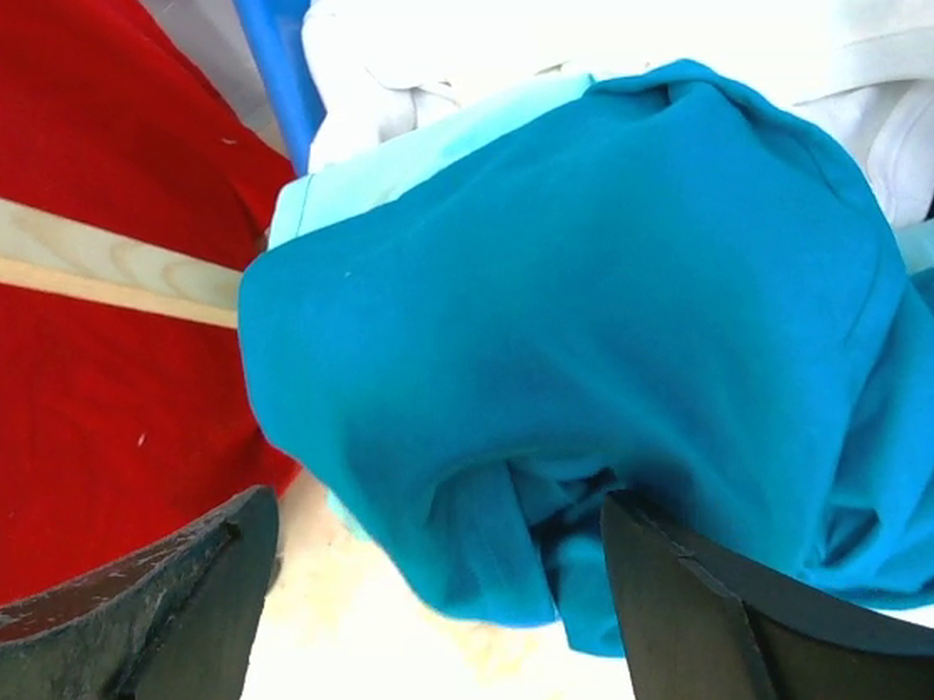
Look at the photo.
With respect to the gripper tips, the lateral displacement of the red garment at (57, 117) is 0.190 meters to the left.
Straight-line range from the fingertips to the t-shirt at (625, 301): 0.064 meters.
